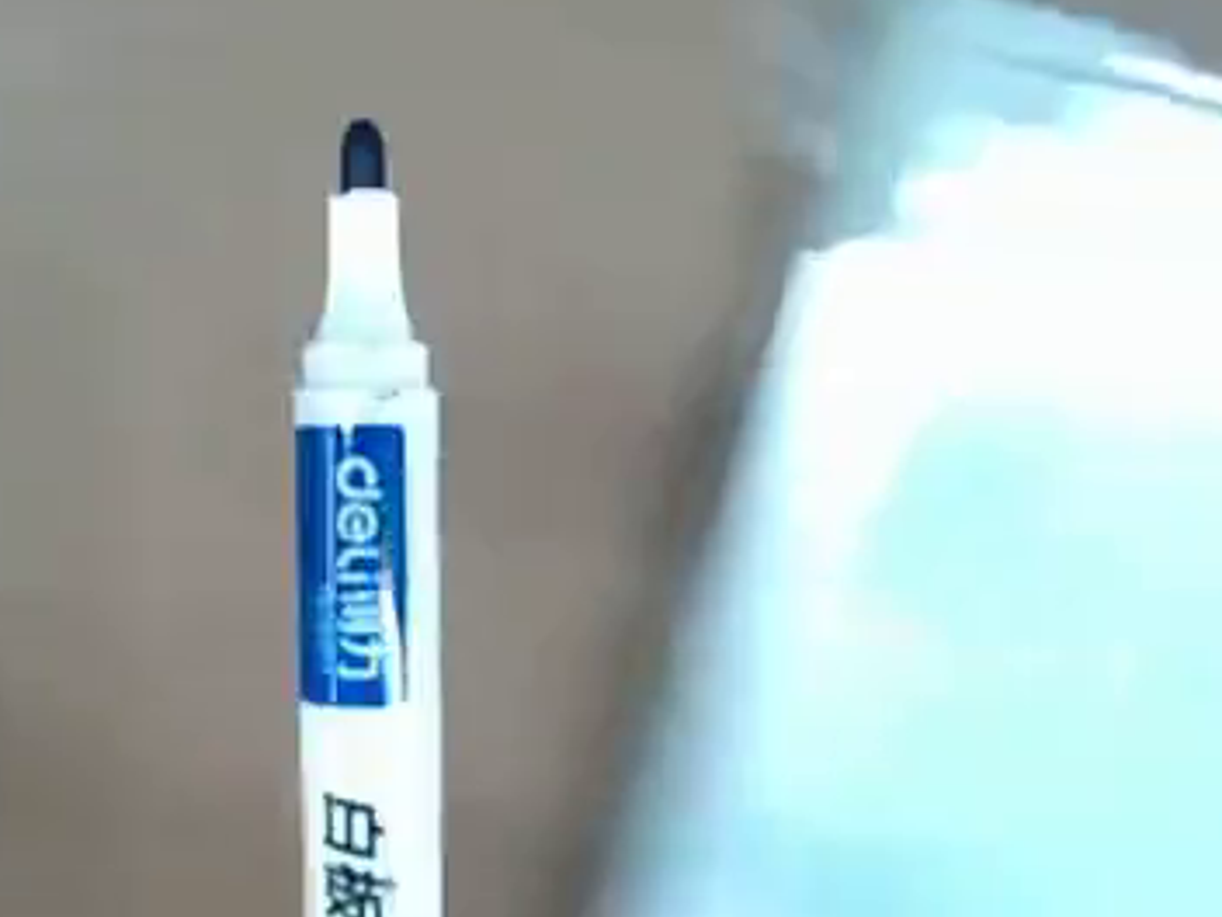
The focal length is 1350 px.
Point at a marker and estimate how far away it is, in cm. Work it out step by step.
Location: (366, 411)
Edge pixels: (300, 763), (439, 761)
Apparent size = √((439 − 300)² + (763 − 761)²) = 139 px
True size ≈ 1.4 cm
Distance from the camera = focal length × true size / apparent size = 1350 × 1.4 / 139 = 13.6 cm
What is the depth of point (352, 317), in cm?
12.7
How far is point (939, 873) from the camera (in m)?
0.28
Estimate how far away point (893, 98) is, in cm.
23.3
